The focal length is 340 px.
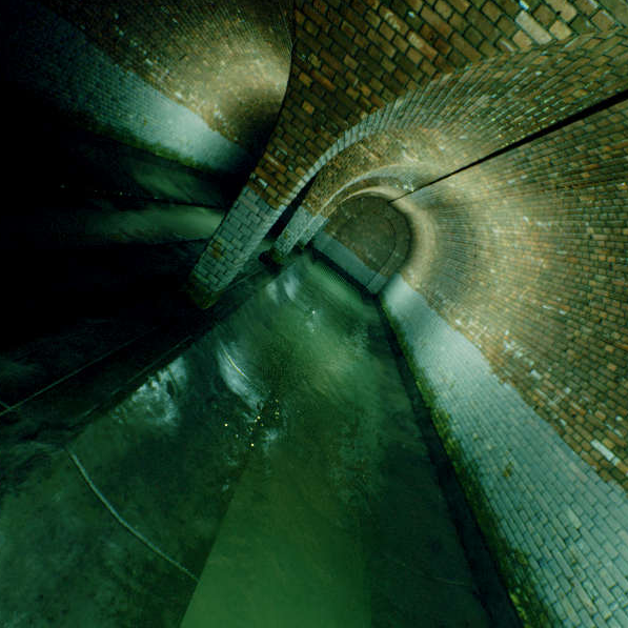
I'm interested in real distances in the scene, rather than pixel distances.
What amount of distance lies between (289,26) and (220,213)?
25.0ft

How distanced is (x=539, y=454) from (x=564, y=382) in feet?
3.58

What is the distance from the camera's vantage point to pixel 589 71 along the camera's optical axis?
102 inches

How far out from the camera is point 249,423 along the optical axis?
4.11m

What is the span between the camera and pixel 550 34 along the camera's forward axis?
2331 millimetres

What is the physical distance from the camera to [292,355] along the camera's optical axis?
6.84 m

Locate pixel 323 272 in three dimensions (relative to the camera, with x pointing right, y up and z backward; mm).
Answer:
(478, 2042, -16663)

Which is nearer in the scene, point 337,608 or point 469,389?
point 337,608

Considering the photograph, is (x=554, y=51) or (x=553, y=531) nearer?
(x=554, y=51)

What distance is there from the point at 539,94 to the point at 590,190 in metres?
1.66

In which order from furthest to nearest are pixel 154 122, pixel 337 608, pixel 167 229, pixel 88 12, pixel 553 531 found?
pixel 154 122
pixel 167 229
pixel 88 12
pixel 553 531
pixel 337 608

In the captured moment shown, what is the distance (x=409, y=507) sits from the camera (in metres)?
4.72

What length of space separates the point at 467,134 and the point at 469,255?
5.06m

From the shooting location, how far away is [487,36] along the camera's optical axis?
100 inches

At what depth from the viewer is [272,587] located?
2.86 meters

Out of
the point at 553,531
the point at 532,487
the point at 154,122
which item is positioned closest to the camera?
the point at 553,531

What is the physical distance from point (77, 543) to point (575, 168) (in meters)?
5.59

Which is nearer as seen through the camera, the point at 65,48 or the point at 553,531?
the point at 553,531

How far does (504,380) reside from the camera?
577 centimetres

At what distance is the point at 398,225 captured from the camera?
702 inches

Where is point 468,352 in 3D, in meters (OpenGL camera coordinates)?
(3.36, -0.84, -7.24)

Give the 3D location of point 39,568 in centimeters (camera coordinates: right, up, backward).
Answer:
(-147, -136, -185)

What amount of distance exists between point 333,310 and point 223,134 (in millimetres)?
7975
